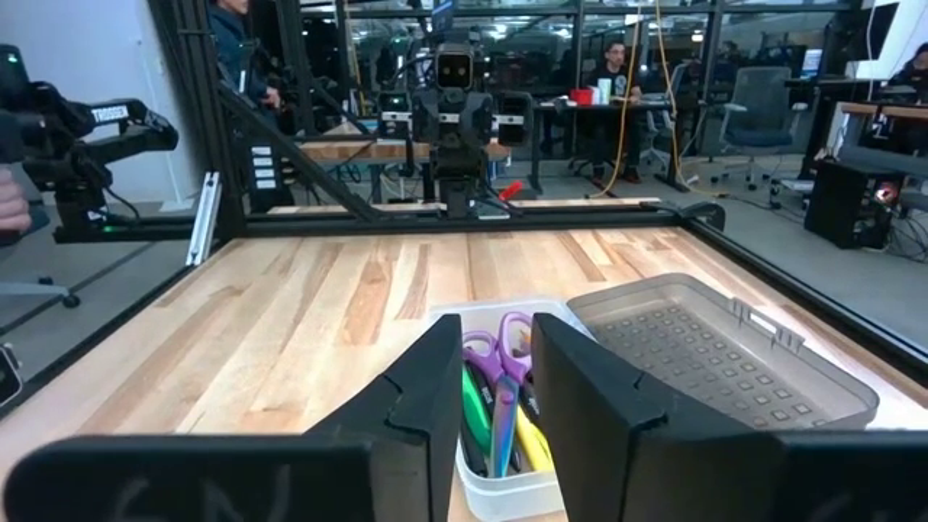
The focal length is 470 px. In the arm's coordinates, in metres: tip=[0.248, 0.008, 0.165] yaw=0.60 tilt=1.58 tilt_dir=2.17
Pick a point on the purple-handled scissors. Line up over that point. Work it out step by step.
Purple-handled scissors: at (511, 344)
Where the gripper would land: below the image
Offset right in the image ≈ 0.022 m
Offset up in the image ≈ 0.294 m
Image right, in the arm's axes = (cos(yaw), sin(yaw)) = (cos(0.60), sin(0.60)) = (0.825, 0.565)
Image up, in the arm's axes = (-sin(yaw), cos(yaw)) = (-0.565, 0.825)
Move = offset right × image right + offset up × image up = 0.022 × (0.825, 0.565) + 0.294 × (-0.565, 0.825) = (-0.148, 0.255) m
Goal = tip + move = (0.248, 0.008) + (-0.148, 0.255) = (0.100, 0.263) m
Length of the move = √((-0.148)² + 0.255²) = 0.295 m
Lined up to begin with (within 0.02 m)? 0.295 ≥ 0.02, so no
